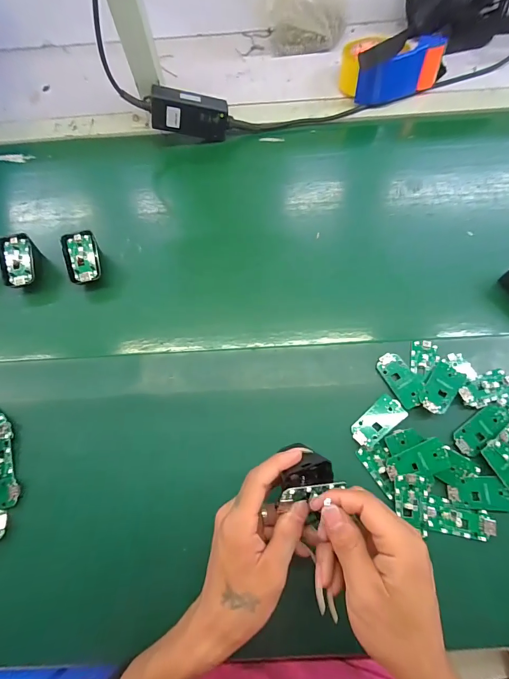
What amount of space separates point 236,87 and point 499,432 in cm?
67.7

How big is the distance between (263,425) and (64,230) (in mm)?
412

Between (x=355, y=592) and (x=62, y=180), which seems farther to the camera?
(x=62, y=180)

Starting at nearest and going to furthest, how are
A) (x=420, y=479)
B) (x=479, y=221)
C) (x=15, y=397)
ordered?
1. (x=420, y=479)
2. (x=15, y=397)
3. (x=479, y=221)

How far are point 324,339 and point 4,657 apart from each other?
457 millimetres

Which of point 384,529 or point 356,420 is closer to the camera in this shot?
point 384,529

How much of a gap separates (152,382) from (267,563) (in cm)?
23.0

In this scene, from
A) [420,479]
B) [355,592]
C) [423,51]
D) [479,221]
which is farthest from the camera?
[423,51]

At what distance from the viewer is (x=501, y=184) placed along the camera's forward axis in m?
0.48

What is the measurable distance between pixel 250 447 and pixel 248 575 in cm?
14.2

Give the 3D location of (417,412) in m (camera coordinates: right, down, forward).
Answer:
(0.179, 0.080, 0.351)

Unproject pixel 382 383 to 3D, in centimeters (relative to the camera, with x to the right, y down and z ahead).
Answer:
(14.7, 5.1, 36.9)

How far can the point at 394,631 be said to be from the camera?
20.8cm

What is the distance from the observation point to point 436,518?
1.066ft

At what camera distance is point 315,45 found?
0.61 metres

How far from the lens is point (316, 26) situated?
1.949ft

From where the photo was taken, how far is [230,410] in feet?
1.25

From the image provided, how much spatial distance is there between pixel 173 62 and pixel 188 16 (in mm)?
88

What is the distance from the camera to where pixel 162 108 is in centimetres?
48.3

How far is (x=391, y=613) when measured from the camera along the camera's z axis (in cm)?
21.0

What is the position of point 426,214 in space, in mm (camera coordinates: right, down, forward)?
(254, -185, 473)

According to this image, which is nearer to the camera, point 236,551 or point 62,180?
point 236,551

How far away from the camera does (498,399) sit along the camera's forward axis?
356 millimetres
